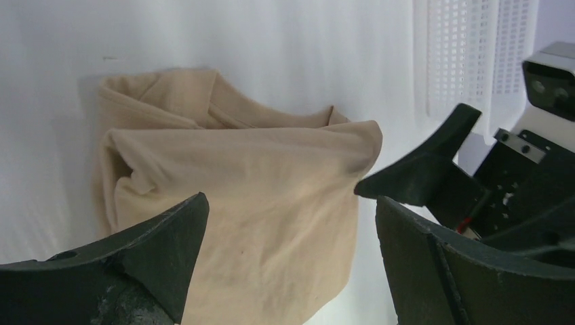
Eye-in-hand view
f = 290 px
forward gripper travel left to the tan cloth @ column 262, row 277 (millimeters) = 8
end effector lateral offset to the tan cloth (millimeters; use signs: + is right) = -26
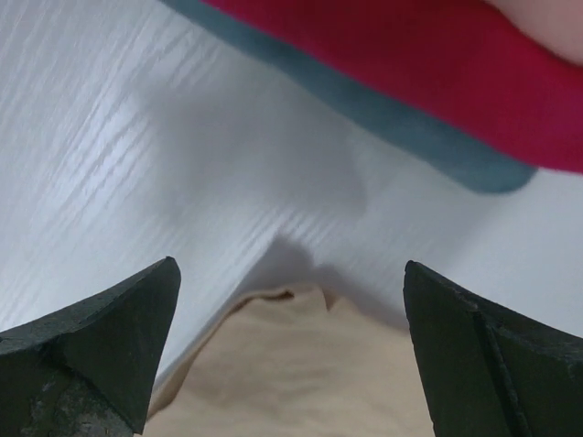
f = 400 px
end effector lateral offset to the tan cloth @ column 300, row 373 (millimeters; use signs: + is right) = 6
